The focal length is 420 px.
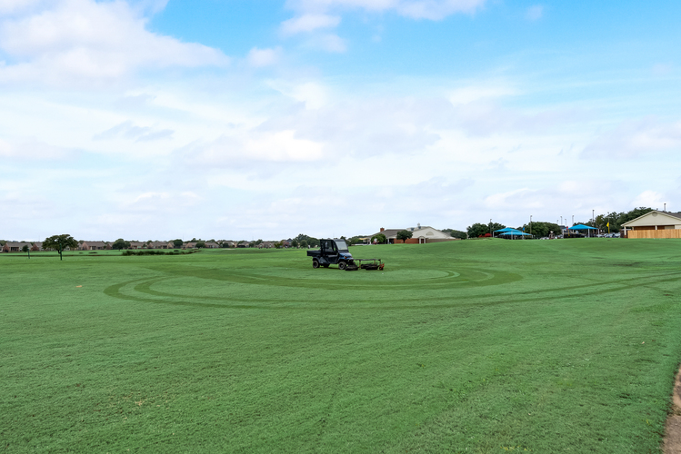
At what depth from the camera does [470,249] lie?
49.2 metres

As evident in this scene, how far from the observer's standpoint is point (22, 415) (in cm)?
470

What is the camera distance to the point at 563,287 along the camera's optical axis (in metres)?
15.8

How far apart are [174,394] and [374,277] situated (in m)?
16.1

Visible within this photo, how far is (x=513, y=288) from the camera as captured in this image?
15703 millimetres

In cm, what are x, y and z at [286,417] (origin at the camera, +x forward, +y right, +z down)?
(457, -59, 209)

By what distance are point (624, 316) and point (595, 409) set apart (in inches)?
261

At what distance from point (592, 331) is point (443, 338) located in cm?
309

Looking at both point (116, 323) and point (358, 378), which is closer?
point (358, 378)

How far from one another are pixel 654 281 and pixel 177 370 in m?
18.8

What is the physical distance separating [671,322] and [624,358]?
3.76 m

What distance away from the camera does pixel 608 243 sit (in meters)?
51.2

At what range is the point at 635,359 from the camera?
21.5 ft

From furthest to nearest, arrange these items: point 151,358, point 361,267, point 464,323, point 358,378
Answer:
point 361,267, point 464,323, point 151,358, point 358,378

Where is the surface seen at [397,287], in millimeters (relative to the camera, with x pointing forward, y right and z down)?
(16491, 2242, 2400)

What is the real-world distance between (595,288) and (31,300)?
65.2 ft

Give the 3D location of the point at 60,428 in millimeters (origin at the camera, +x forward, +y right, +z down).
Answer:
(4384, -2974, 2143)

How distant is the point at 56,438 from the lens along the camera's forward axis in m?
4.16

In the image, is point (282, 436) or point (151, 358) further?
point (151, 358)

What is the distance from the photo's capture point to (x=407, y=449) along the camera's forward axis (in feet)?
12.6

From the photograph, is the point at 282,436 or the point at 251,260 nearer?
the point at 282,436

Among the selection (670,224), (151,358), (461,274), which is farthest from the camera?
(670,224)

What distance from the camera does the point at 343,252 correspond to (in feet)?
91.2
